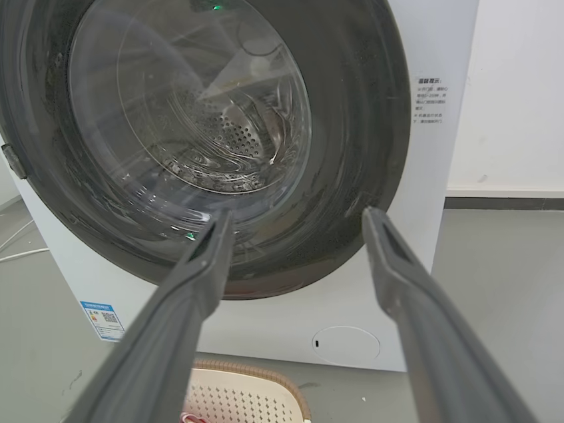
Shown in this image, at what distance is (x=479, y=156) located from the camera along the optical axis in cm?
92.0

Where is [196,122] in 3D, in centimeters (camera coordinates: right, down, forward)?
(-11.4, -11.9, 43.5)

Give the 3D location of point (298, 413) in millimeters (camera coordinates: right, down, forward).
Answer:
(21, 262, 431)

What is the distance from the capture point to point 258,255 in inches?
17.46

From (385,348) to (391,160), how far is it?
369 mm

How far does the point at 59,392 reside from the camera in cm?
63.9

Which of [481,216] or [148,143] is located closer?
[148,143]

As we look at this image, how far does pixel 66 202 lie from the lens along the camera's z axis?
17.87 inches

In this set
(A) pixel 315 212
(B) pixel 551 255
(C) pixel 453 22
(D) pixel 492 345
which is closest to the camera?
(C) pixel 453 22

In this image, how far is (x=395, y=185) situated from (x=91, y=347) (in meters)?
0.736

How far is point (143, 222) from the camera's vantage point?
1.573 ft

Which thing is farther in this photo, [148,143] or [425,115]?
[148,143]

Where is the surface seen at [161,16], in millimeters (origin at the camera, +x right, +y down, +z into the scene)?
(-133, -216, 354)

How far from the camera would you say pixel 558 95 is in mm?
792

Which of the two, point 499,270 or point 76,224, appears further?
point 499,270

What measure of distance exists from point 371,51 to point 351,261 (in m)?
0.278

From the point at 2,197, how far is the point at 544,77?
1765mm

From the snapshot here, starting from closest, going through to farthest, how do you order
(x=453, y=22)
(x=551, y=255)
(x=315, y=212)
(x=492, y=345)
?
(x=453, y=22) < (x=315, y=212) < (x=492, y=345) < (x=551, y=255)

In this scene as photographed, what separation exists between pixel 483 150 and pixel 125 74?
92.0cm

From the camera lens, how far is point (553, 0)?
2.252ft

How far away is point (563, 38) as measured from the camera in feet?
2.370

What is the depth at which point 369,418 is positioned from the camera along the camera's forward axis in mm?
541

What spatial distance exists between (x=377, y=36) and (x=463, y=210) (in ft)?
3.020
